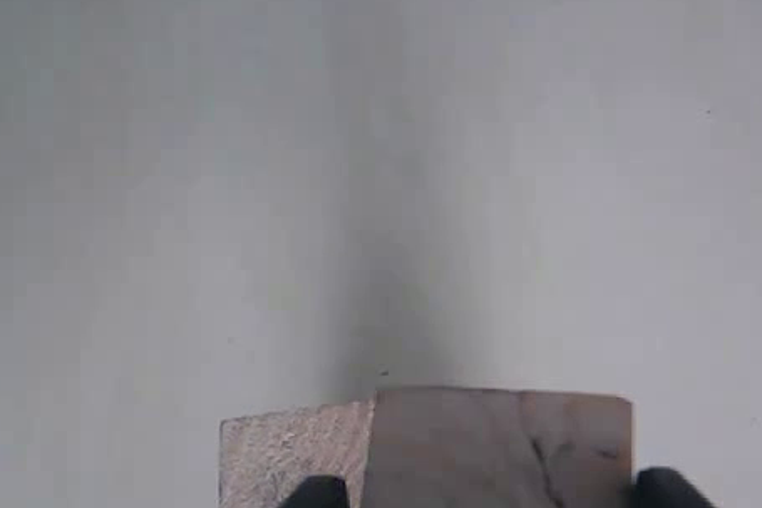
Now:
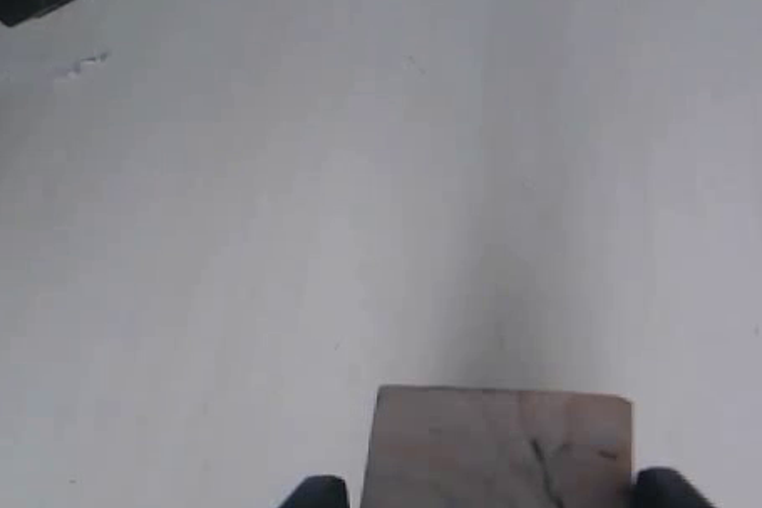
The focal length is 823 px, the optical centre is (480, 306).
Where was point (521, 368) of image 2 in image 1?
[408, 325]
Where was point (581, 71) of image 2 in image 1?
[422, 37]
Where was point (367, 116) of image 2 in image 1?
[223, 121]
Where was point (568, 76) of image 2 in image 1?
[410, 44]
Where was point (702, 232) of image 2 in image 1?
[557, 165]
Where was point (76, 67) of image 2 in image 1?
out of view
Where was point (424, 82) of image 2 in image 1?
[273, 78]
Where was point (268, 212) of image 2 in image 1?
[142, 231]
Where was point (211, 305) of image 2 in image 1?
[103, 331]
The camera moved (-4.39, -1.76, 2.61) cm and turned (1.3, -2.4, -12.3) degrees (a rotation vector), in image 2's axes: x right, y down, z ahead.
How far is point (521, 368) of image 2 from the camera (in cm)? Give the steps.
In image 1: (408, 325)
Lens distortion: small
Without the rotation = (408, 325) rotated by (-1.3, 2.4, 12.3) degrees = (438, 331)
Disparity in x = 438 - 521 = -83 px
Pixels from centre = 438 - 480 = -42 px
Depth = (focal length × move right - pixels from centre × move ahead) / disparity = (823 × (-4.39) - (-42) × 2.61) / (-83) = (-3612.97 - (-109.62)) / (-83) = -3503.35 / (-83) = 42.2 cm
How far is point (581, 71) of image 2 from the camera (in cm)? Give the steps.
In image 1: (422, 37)
Lens distortion: small
Without the rotation = (422, 37) rotated by (-1.3, 2.4, 12.3) degrees = (513, 55)
Disparity in x = 513 - 581 = -68 px
Pixels from centre = 513 - 480 = 33 px
Depth = (focal length × move right - pixels from centre × move ahead) / disparity = (823 × (-4.39) - 33 × 2.61) / (-68) = (-3612.97 - 86.13) / (-68) = -3699.1 / (-68) = 54.4 cm
